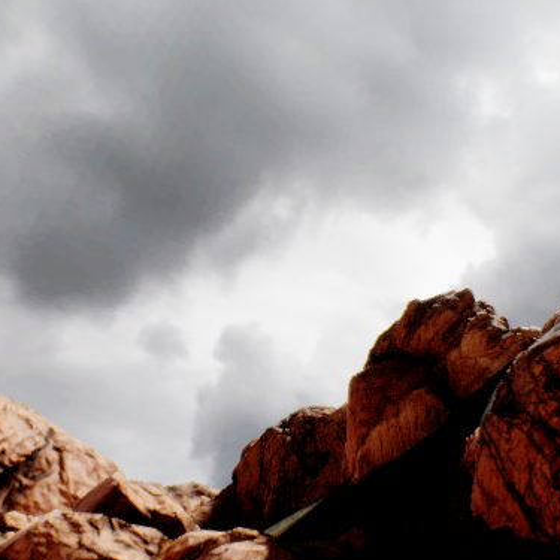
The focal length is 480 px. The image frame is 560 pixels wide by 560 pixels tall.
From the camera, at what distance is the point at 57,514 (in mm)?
20658

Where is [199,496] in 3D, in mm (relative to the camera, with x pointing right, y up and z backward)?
(-12090, -32460, -72312)

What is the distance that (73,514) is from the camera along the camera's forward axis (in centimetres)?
2081

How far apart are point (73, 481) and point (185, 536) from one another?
53413 mm

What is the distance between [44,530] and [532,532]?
18.2 metres

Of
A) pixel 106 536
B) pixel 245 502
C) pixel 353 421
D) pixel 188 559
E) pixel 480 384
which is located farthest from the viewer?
pixel 245 502

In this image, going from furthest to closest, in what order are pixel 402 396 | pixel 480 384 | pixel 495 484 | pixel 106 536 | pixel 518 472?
pixel 402 396, pixel 480 384, pixel 106 536, pixel 495 484, pixel 518 472

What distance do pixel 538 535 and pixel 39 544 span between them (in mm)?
18056

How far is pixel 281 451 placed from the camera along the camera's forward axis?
4508 cm

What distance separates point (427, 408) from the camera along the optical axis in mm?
24878

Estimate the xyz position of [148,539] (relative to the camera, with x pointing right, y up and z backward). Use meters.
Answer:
(-5.74, -11.34, -21.10)

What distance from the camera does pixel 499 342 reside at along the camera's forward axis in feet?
72.9

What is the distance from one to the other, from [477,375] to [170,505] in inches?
661

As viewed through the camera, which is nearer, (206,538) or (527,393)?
(527,393)

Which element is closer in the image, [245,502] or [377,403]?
[377,403]

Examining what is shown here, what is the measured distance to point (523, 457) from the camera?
34.8 ft

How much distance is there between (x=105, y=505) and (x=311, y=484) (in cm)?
2258

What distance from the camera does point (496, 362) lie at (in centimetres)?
2224

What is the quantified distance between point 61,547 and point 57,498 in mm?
50915

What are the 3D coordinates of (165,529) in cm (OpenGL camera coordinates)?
(-564, -1224, -2371)

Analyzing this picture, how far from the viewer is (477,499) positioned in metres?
12.6

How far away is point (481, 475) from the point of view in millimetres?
12448

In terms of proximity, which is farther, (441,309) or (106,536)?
(441,309)
